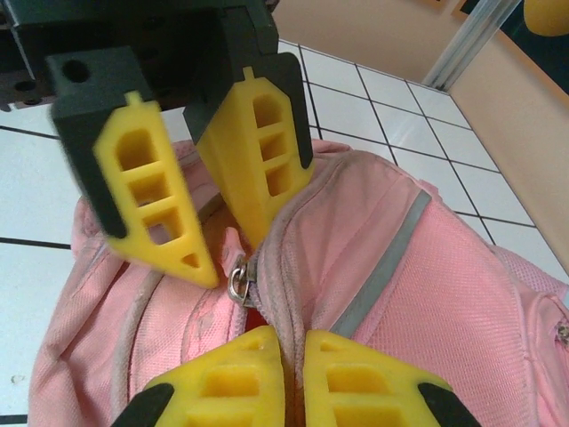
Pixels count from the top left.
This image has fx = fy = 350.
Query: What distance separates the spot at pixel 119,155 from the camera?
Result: 3.7 in
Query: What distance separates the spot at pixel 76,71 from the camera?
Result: 3.5 in
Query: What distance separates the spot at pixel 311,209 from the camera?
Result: 5.2 in
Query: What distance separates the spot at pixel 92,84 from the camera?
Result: 3.5 in
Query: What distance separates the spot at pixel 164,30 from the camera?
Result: 4.0 in
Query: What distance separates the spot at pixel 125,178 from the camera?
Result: 3.7 in
